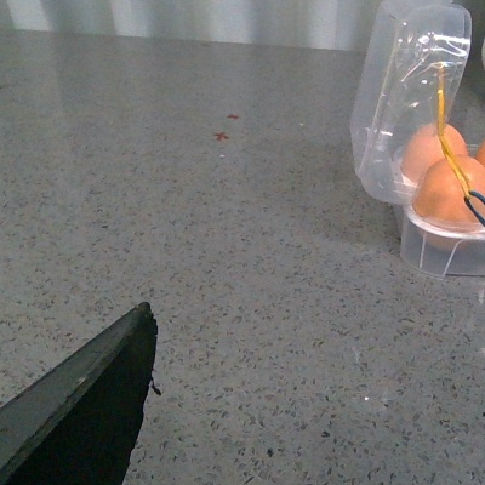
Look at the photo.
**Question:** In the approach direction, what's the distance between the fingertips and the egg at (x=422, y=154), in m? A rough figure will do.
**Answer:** 0.17 m.

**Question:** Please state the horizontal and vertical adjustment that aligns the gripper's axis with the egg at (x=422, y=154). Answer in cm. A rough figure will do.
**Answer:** 5 cm right, 3 cm down.

